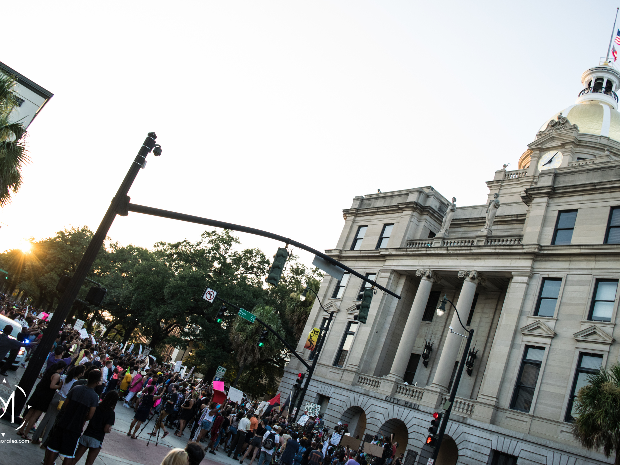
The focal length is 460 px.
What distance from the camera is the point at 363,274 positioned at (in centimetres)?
3739

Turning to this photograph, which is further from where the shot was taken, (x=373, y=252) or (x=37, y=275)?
(x=37, y=275)

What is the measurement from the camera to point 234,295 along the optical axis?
47801mm

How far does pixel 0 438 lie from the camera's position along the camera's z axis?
9516 mm

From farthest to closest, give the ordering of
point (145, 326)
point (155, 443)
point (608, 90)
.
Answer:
point (145, 326) > point (608, 90) > point (155, 443)

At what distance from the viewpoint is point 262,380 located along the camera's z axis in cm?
5486

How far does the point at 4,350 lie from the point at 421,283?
2597 centimetres

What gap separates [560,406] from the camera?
74.4 ft

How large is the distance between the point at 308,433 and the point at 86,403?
57.9 feet

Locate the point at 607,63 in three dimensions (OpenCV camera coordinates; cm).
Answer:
(2831, -1610, 4374)

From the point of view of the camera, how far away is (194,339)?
48.0 metres

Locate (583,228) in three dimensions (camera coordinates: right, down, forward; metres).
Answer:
(15.62, -0.25, 26.22)

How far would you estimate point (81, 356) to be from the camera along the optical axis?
727 inches

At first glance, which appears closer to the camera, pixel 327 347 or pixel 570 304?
pixel 570 304

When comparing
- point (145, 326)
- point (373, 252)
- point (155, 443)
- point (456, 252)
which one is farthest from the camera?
point (145, 326)

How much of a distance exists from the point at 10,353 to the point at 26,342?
437 centimetres

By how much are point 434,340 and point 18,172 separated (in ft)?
87.5

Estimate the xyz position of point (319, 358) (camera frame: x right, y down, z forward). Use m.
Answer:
(0.73, 9.72, 35.31)

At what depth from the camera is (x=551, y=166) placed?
1359 inches

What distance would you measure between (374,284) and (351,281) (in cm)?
2294

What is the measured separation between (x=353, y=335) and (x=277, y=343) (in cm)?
710

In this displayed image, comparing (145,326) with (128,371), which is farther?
(145,326)

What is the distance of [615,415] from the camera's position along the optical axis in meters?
17.3
